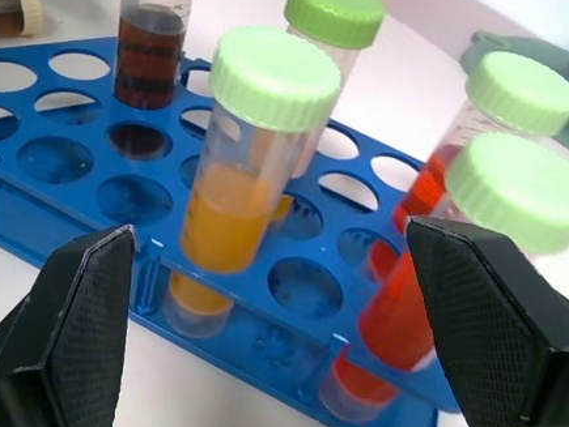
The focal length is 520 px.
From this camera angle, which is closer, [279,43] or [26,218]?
[279,43]

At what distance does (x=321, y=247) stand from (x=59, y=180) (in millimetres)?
107

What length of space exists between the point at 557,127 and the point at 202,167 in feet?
0.381

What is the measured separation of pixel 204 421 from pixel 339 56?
140mm

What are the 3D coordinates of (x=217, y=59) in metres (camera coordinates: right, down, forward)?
(-0.017, -0.040, 0.135)

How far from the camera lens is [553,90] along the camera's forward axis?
17.6 cm

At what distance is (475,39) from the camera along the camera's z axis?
1.860 feet

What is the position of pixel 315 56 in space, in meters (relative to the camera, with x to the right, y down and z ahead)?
(0.008, -0.042, 0.143)

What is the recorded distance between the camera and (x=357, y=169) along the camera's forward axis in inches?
9.83

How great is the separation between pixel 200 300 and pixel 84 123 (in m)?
0.103

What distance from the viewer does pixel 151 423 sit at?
6.85 inches

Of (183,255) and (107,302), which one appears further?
(183,255)

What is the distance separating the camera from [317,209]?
8.72 inches

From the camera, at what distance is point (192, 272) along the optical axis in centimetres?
17.4

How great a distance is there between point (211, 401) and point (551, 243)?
12.5 cm

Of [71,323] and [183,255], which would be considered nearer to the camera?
[71,323]

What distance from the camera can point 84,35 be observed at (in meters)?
0.334

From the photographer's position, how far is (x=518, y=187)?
128 millimetres

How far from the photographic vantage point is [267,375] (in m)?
0.200

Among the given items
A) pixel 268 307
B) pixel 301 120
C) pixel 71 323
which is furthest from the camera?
pixel 268 307

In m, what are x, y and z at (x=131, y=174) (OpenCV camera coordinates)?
(-0.059, -0.015, 0.197)

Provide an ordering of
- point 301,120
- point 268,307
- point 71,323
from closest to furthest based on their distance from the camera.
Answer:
1. point 71,323
2. point 301,120
3. point 268,307

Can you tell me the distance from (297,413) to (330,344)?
0.043 meters
